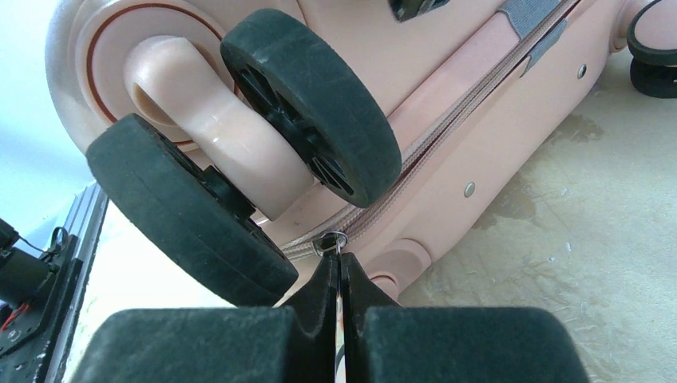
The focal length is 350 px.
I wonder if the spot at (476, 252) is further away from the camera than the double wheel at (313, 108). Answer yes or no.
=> yes
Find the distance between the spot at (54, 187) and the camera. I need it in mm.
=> 697 mm
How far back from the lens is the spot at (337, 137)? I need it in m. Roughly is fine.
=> 0.08 m
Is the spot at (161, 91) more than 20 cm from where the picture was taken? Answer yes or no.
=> no
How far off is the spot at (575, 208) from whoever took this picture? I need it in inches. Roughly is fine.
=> 9 in
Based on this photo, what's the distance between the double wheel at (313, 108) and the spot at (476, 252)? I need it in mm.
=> 198 mm
